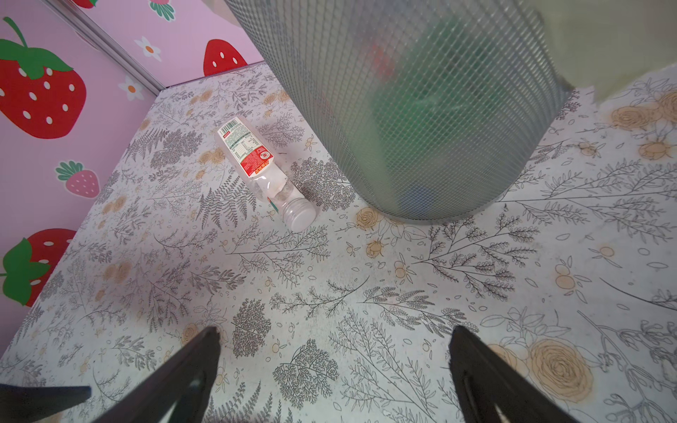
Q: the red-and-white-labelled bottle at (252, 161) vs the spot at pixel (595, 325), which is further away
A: red-and-white-labelled bottle at (252, 161)
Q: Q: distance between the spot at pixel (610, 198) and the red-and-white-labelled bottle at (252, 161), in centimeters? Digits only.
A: 38.5
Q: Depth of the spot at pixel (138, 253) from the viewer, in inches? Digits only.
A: 17.2
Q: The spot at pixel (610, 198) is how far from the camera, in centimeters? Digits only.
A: 21.8
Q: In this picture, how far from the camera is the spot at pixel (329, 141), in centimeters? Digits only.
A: 19.5
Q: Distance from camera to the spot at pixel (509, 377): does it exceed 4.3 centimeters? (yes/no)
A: yes
